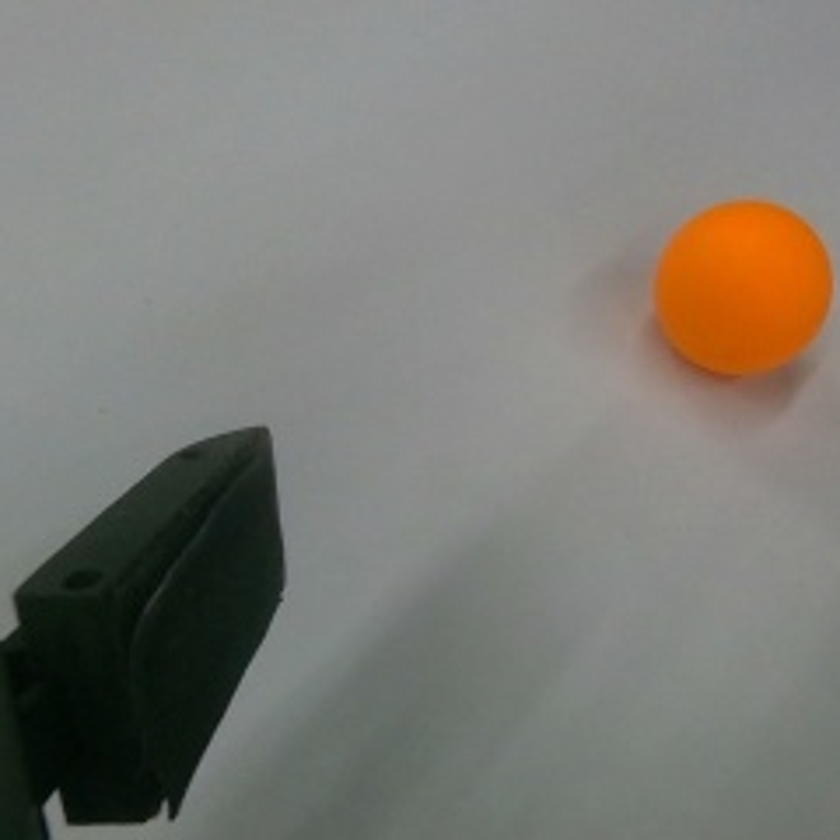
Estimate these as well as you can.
1. How far should the jaws open to grab the orange ball located at (743, 295)?
3.8 cm
